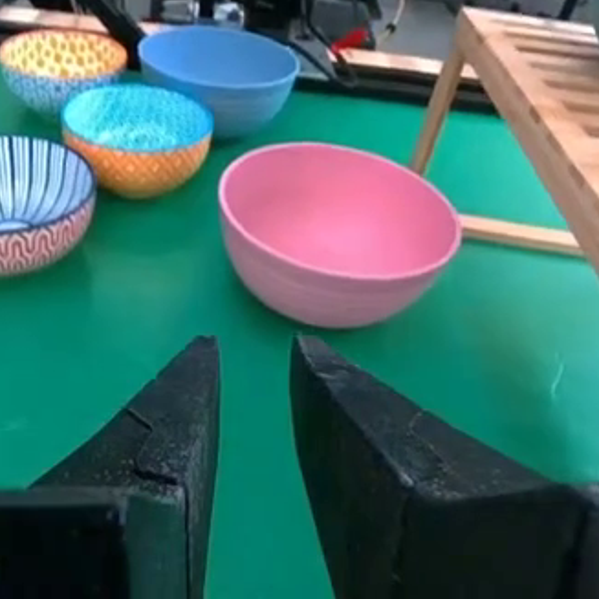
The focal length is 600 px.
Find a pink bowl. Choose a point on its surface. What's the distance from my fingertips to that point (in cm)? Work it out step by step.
Where the fingertips would meet: pixel (269, 374), depth ≈ 10.9 cm
Pink bowl: pixel (343, 229), depth ≈ 43.3 cm
Ahead = object depth − fingertip depth = 43.3 − 10.9 = 32.4 cm
Right of the fingertips ≈ 8.4 cm
Down from the fingertips ≈ -4.9 cm
Total distance = √(ahead² + right² + down²) = √(32.4² + 8.4² + (-4.9)²) = 33.8 cm
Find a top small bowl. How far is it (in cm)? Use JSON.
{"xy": [57, 61], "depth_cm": 59.3}
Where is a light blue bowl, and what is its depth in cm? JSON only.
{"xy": [228, 66], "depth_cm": 61.6}
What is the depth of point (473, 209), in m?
0.53
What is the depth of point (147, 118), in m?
0.52
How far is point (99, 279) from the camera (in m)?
0.40
